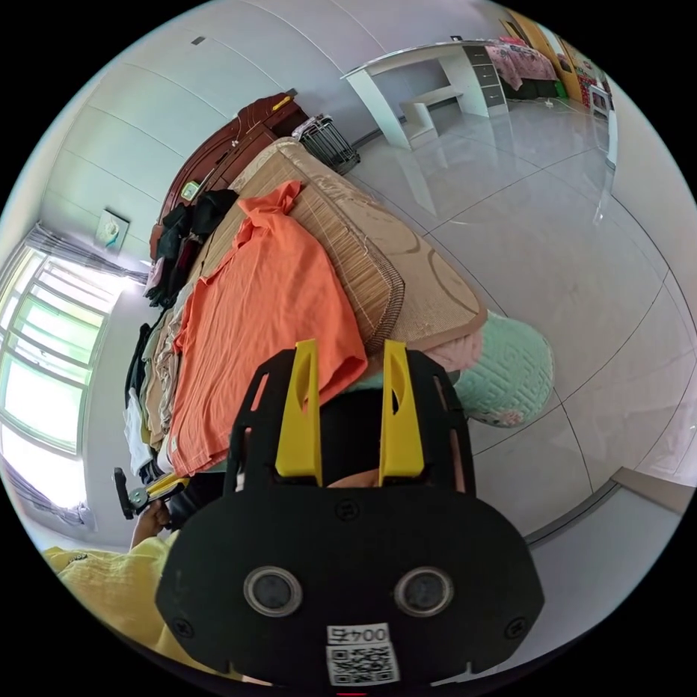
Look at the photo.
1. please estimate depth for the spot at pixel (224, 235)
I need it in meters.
1.035m
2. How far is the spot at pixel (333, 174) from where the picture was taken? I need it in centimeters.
58.5cm
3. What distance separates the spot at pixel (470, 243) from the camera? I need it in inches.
34.0in
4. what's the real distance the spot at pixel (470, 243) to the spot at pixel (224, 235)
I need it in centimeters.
137.3cm
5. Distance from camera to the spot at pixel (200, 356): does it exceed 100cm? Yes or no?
No
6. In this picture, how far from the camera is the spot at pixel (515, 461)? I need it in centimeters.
55.0cm
